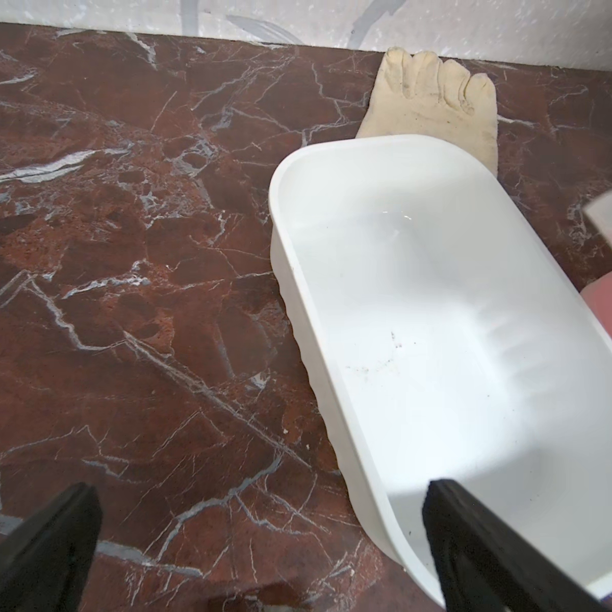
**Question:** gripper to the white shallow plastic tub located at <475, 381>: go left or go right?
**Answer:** right

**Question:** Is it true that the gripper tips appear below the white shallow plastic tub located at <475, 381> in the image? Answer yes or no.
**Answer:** Yes.

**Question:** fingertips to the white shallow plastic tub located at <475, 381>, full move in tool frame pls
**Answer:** Right 14.7 centimetres, down 6.3 centimetres and forward 12.5 centimetres.

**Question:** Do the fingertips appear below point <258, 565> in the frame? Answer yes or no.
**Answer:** No.

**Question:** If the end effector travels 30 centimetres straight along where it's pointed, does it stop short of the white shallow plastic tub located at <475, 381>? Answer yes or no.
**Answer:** No.

